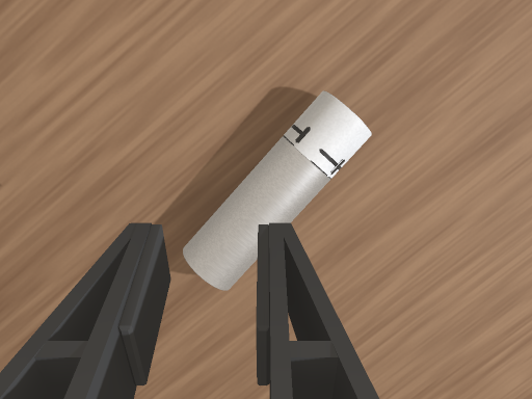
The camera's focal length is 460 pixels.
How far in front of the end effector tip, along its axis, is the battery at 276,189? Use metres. 0.052 m
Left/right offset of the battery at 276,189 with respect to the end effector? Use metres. right 0.013 m
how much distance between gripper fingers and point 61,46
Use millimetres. 97 mm
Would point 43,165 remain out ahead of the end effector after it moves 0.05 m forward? yes
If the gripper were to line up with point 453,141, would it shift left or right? right
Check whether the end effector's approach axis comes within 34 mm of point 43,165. no
